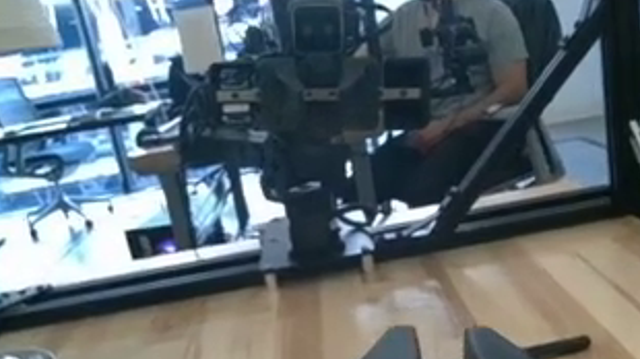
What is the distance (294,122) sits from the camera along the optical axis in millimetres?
580

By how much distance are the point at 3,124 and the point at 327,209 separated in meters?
3.928

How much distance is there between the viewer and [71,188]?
422.0 centimetres

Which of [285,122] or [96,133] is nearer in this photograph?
[285,122]

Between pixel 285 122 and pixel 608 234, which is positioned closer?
pixel 285 122

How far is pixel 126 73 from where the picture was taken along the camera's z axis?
4.263m

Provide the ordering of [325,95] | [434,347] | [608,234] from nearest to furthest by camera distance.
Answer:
[434,347] < [325,95] < [608,234]

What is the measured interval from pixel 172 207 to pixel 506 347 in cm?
190.6

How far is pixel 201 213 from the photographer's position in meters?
2.250

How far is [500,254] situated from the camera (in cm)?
68.3

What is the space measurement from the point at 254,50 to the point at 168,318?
281mm

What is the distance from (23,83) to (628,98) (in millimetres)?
4163

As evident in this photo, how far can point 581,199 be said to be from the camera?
75.8 centimetres

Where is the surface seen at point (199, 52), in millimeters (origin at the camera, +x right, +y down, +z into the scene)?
(-488, -515, 2876)

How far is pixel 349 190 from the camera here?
2.457ft

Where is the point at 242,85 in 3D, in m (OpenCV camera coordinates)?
(-0.063, -0.077, 0.575)

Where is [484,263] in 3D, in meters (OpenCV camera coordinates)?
(0.168, 0.085, 0.666)

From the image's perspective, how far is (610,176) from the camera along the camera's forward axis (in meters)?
0.727

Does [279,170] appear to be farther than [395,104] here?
Yes

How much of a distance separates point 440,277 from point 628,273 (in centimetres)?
17.6

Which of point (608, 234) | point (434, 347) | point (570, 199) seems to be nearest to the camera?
point (434, 347)

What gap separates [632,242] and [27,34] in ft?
1.834

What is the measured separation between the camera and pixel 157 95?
4.049m
